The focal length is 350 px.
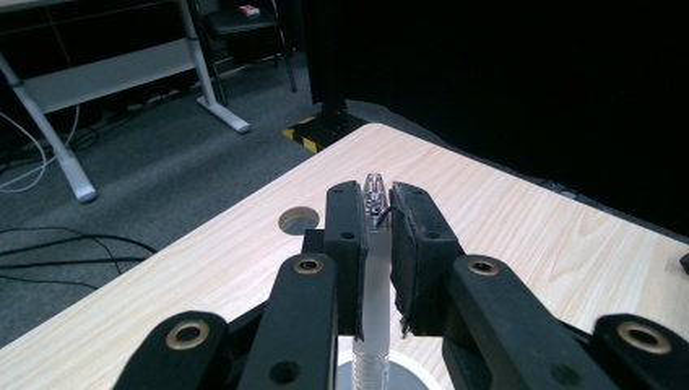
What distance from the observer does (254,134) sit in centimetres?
185.1

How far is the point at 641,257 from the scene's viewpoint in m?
0.380

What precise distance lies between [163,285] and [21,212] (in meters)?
1.555

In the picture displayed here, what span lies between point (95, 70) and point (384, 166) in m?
1.738

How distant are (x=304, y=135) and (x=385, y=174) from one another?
51.29 inches

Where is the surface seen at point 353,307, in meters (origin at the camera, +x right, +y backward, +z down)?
(0.002, -0.082, 0.026)

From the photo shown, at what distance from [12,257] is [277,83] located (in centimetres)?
163.3

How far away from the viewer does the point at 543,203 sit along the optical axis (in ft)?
1.471

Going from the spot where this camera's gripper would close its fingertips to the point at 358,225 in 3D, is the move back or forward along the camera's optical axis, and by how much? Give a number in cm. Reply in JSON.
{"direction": "back", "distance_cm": 2.8}

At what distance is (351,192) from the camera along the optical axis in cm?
10.5

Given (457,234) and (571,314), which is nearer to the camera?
(571,314)

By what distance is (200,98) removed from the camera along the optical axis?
2116 mm

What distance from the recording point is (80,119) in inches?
74.92

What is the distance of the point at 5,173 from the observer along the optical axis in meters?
1.647

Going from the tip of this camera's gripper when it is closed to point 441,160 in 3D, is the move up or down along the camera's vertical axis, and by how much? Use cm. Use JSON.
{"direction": "up", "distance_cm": 6.0}

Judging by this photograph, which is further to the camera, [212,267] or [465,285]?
[212,267]

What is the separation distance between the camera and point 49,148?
1.769m

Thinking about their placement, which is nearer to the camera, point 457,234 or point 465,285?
point 465,285

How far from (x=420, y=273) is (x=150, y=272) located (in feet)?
1.263

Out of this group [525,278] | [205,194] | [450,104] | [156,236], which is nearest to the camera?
[525,278]

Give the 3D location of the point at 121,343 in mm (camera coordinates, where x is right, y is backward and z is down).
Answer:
(-204, -319, 135)

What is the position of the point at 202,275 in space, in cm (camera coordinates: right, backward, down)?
(-15.3, -37.7, 8.6)

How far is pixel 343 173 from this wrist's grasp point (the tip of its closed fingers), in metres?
0.398

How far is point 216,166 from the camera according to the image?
5.376 ft

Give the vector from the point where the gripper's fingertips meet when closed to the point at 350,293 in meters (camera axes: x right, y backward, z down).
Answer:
(-0.008, 0.033, 0.015)

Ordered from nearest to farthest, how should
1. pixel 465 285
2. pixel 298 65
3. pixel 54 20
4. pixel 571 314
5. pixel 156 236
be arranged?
1. pixel 465 285
2. pixel 571 314
3. pixel 156 236
4. pixel 54 20
5. pixel 298 65

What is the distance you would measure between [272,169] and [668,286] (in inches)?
56.29
